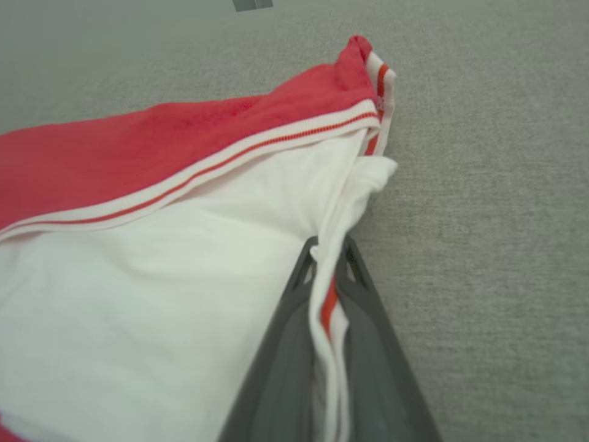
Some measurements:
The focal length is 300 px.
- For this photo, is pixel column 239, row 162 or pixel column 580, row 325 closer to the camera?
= pixel column 580, row 325
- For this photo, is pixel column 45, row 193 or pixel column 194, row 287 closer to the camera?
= pixel column 194, row 287
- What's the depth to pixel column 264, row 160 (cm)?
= 12.8
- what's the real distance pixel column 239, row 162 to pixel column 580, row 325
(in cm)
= 13.2
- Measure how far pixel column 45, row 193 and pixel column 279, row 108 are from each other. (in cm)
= 12.5
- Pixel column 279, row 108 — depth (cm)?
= 13.7
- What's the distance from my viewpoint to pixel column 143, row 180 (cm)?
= 14.7
